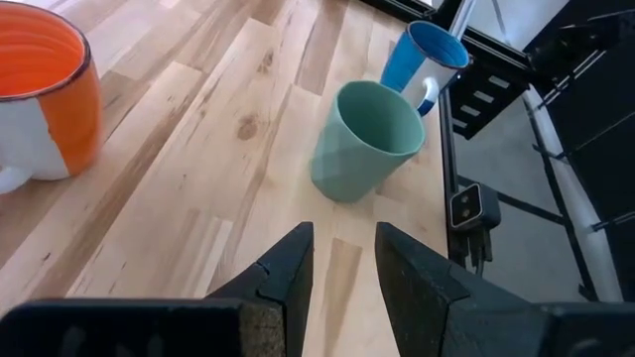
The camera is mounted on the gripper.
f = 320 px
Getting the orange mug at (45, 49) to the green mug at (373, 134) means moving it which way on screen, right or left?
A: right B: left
A
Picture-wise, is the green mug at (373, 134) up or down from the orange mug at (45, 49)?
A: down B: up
A
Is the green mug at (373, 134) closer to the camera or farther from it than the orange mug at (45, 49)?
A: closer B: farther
B
